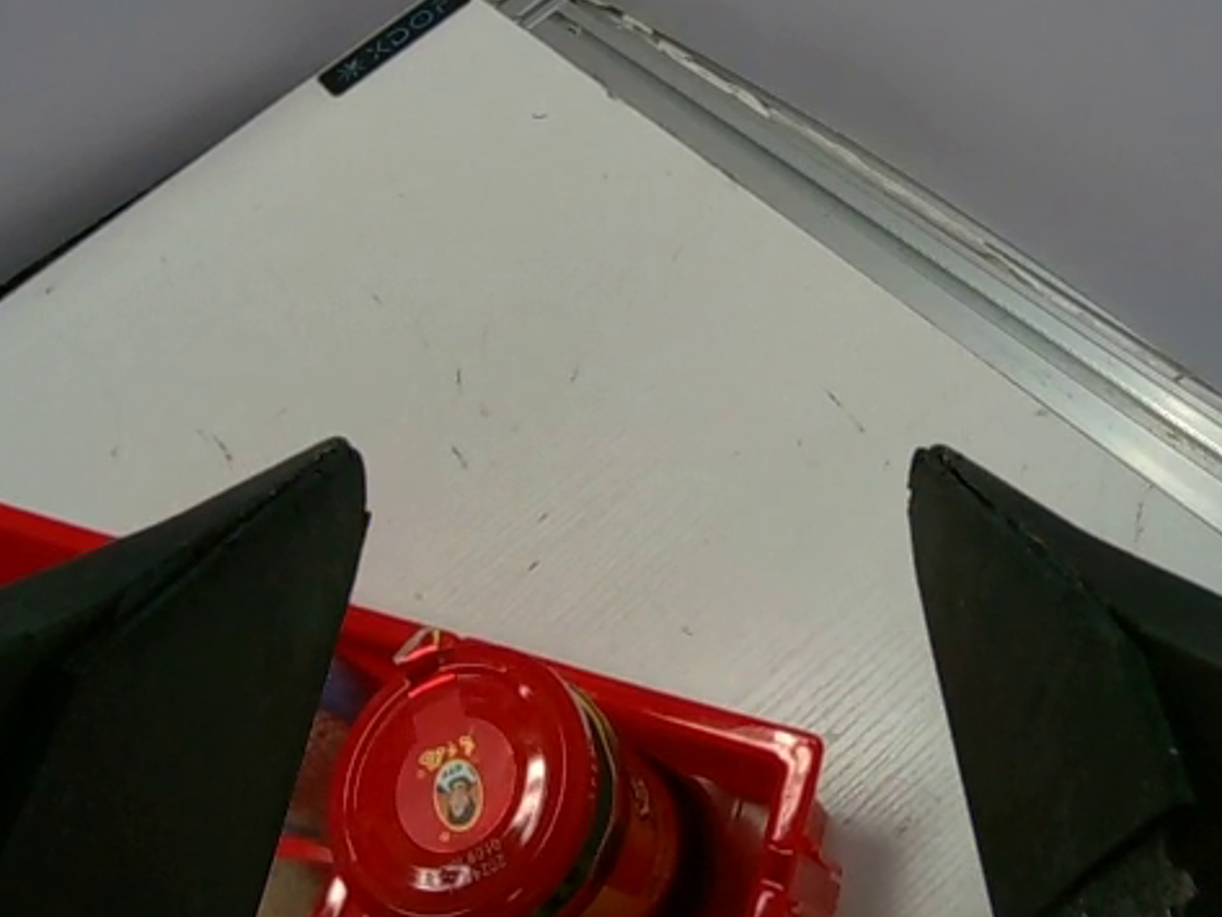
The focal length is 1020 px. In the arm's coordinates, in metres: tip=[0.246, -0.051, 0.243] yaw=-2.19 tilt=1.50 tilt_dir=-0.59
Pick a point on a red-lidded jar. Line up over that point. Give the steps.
Red-lidded jar: pixel (502, 825)
Where the gripper would land: (822, 736)
Offset right in the image ≈ -0.063 m
Offset up in the image ≈ -0.031 m
Image right, in the arm's axes = (cos(yaw), sin(yaw)) = (cos(-2.19), sin(-2.19)) = (-0.580, -0.814)
Image up, in the arm's axes = (-sin(yaw), cos(yaw)) = (0.814, -0.580)
Move = offset right * image right + offset up * image up = -0.063 * (-0.580, -0.814) + (-0.031) * (0.814, -0.580) = (0.011, 0.069) m
Goal = tip + move = (0.246, -0.051) + (0.011, 0.069) = (0.257, 0.018) m
Length of the move = sqrt(0.011^2 + 0.069^2) = 0.070 m
Lined up to begin with (within 0.02 m)? 0.070 >= 0.02, so no
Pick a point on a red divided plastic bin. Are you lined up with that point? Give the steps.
Red divided plastic bin: pixel (771, 882)
Where the gripper would land: (822, 736)
Offset right in the image ≈ -0.015 m
Offset up in the image ≈ -0.035 m
Image right, in the arm's axes = (cos(yaw), sin(yaw)) = (cos(-2.19), sin(-2.19)) = (-0.580, -0.814)
Image up, in the arm's axes = (-sin(yaw), cos(yaw)) = (0.814, -0.580)
Move = offset right * image right + offset up * image up = -0.015 * (-0.580, -0.814) + (-0.035) * (0.814, -0.580) = (-0.020, 0.033) m
Goal = tip + move = (0.246, -0.051) + (-0.020, 0.033) = (0.226, -0.018) m
Length of the move = sqrt((-0.020)^2 + 0.033^2) = 0.039 m
Lined up (within 0.02 m)? 0.039 >= 0.02, so no
